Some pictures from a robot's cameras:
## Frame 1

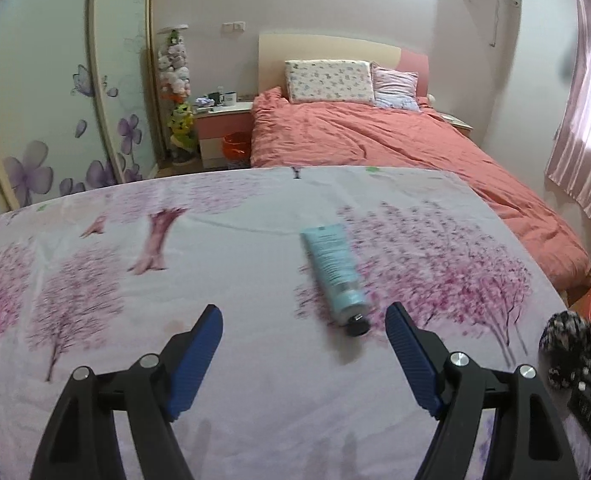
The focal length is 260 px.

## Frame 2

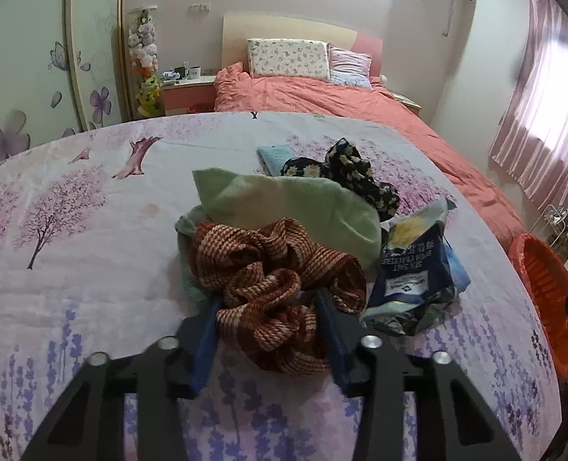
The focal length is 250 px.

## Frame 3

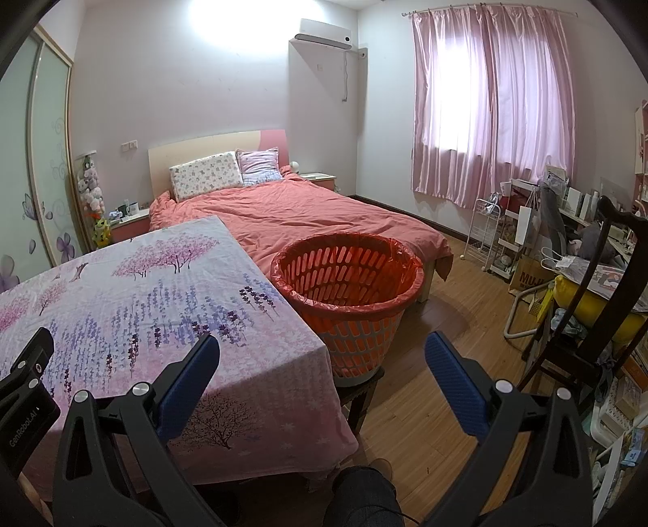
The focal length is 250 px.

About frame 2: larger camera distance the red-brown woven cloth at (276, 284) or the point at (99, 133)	point at (99, 133)
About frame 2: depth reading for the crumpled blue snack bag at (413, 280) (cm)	13
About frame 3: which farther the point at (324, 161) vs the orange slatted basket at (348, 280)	point at (324, 161)
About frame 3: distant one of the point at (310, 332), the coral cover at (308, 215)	coral cover at (308, 215)
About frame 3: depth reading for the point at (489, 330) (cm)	118
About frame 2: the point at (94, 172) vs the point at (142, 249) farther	point at (94, 172)
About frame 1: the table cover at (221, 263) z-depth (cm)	21
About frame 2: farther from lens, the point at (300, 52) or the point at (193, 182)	point at (300, 52)
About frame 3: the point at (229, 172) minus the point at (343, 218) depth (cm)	71
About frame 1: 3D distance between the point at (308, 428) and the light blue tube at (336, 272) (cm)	11
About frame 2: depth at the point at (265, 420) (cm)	10
